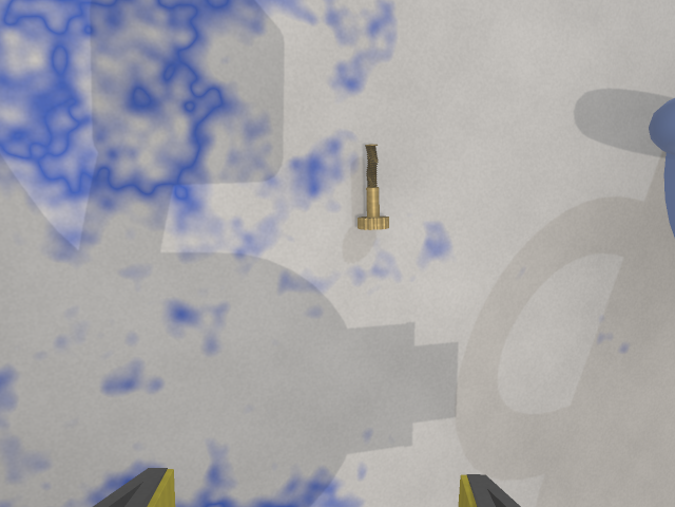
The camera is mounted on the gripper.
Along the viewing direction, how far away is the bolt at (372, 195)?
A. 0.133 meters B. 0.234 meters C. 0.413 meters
A. 0.133 meters
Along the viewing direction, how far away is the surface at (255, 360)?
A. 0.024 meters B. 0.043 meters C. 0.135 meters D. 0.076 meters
C. 0.135 meters
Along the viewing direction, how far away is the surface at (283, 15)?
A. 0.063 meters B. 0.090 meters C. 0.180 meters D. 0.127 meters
D. 0.127 meters
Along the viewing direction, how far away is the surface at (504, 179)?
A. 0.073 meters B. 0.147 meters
B. 0.147 meters
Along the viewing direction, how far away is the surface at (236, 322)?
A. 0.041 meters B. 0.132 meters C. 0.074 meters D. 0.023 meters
B. 0.132 meters
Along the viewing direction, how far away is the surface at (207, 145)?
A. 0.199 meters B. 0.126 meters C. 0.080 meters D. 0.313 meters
B. 0.126 meters
